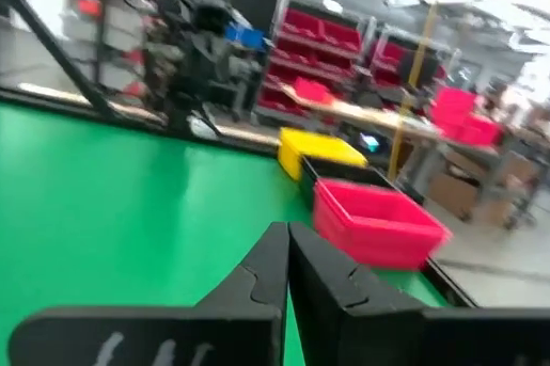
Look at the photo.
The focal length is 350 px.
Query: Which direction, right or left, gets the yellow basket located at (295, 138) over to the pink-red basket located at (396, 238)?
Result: right
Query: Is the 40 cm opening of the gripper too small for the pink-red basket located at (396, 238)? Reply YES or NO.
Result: NO
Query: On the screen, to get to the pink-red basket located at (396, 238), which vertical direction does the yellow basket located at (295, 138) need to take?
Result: down
